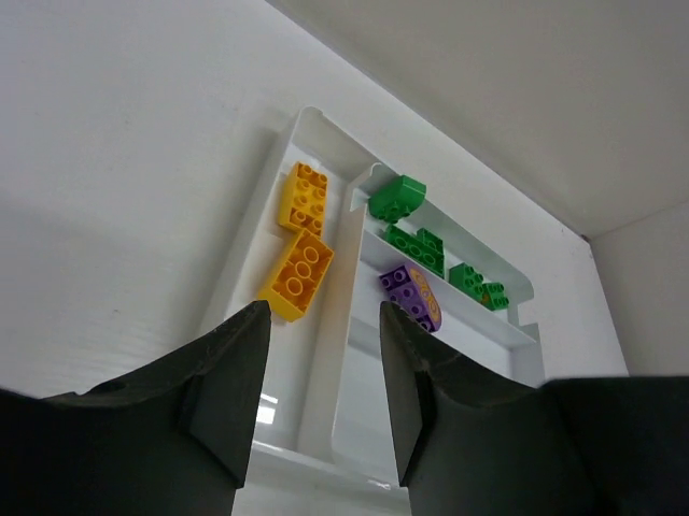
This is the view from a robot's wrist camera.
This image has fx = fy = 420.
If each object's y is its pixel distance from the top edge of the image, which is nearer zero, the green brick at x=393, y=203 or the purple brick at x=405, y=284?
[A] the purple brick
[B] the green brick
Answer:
B
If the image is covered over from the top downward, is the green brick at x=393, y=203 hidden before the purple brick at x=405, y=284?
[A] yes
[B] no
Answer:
A
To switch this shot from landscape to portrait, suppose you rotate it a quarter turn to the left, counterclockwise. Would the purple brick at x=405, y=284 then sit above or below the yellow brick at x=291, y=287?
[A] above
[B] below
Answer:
A
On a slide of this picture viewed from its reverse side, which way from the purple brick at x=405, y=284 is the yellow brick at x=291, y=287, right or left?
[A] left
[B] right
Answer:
B
